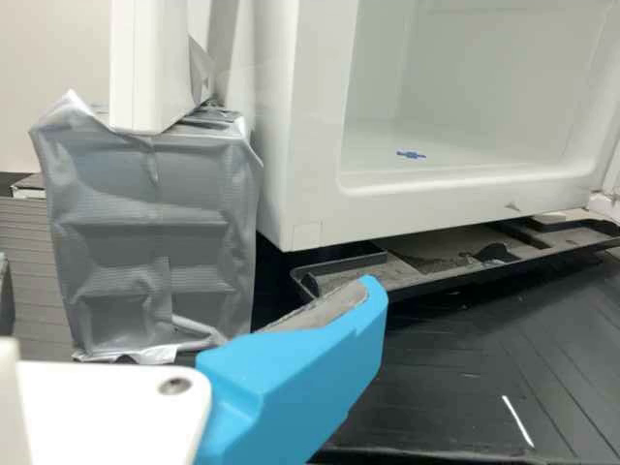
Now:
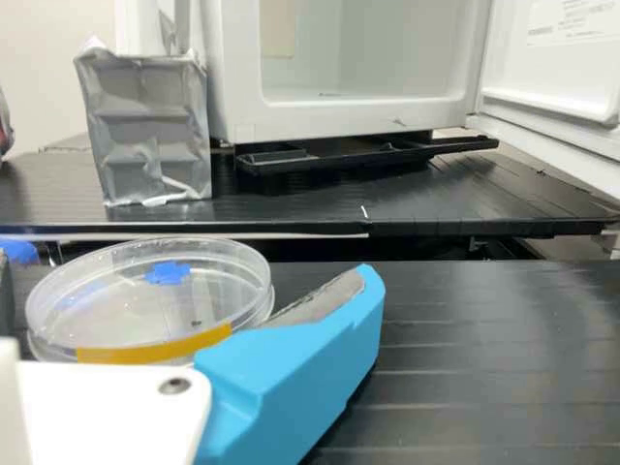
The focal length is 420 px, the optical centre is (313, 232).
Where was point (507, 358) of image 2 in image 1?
out of view
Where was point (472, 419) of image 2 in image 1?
out of view
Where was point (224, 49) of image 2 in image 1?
[290, 114]
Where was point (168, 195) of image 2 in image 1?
[179, 343]
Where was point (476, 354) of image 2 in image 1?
out of view
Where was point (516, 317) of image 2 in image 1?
out of view
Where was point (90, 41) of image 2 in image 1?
[63, 99]
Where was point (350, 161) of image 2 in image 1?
[458, 277]
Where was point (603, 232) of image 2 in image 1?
out of view
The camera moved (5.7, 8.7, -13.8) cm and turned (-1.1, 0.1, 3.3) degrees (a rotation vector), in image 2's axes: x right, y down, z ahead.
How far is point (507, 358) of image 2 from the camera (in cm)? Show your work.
Same point in image 1: out of view, so can't triangulate
Estimated depth ≈ 17.9 cm
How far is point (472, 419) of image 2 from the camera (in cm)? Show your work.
Same point in image 1: out of view, so can't triangulate
Estimated depth ≈ 14.9 cm
